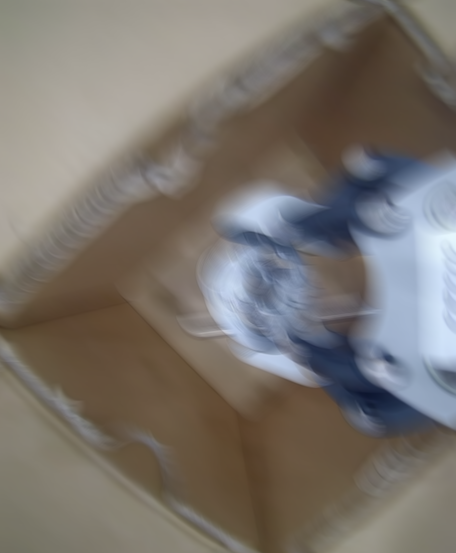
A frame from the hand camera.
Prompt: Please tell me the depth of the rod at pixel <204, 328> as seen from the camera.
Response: 9.6 in.

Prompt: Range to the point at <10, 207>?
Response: 3.6 in.

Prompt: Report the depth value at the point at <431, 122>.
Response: 5.1 in.

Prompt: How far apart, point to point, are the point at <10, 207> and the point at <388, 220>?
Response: 6.0 in.

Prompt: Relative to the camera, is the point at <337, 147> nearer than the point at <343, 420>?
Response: Nope.

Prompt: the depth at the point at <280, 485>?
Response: 6.6 in.

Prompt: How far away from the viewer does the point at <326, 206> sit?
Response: 2.8 in.

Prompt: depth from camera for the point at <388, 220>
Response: 2.2 in.

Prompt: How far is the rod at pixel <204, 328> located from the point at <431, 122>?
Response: 10.3 in.

